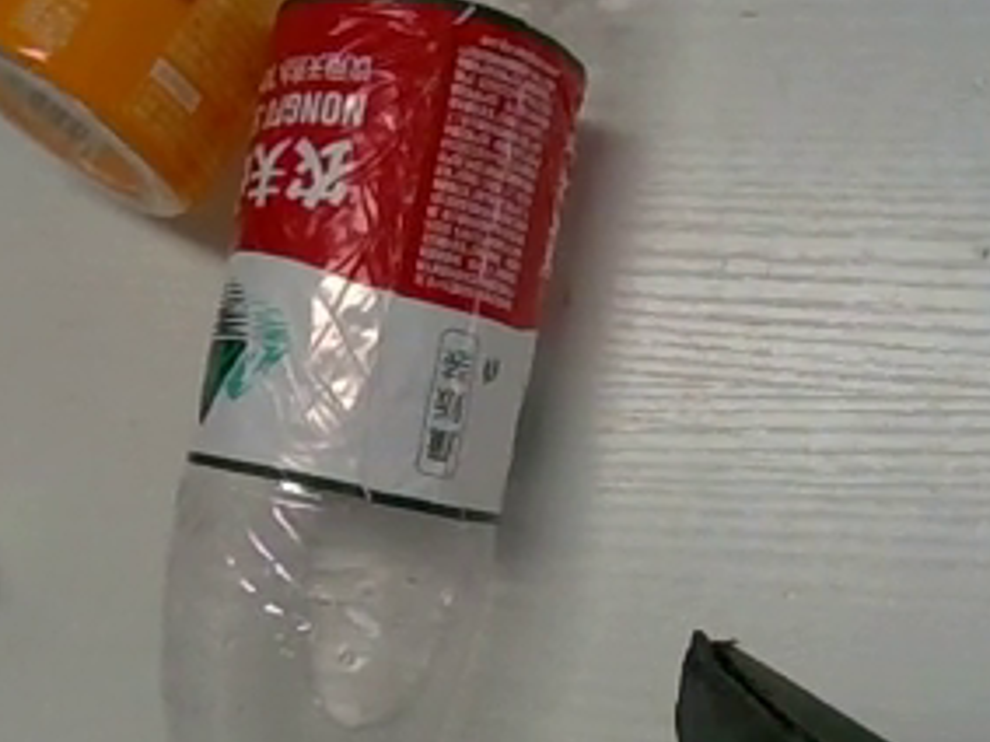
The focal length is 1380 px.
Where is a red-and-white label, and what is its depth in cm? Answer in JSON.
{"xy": [418, 110], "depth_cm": 24.4}
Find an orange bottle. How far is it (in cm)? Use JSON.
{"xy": [106, 22], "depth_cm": 26.2}
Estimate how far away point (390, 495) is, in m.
0.247
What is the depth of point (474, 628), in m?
0.268
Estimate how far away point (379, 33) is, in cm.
24.6
